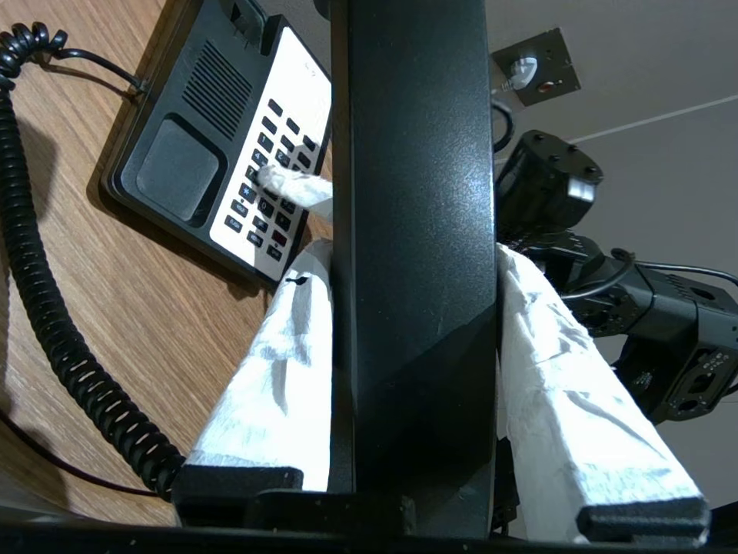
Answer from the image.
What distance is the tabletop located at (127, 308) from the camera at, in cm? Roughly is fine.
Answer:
31 centimeters
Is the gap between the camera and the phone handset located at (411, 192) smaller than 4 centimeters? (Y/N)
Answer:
N
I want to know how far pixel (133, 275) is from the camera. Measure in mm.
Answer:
321 millimeters
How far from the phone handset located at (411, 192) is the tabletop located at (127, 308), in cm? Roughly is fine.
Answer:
27 centimeters
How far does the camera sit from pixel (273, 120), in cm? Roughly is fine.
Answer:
39 centimeters
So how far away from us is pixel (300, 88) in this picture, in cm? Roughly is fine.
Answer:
42 centimeters
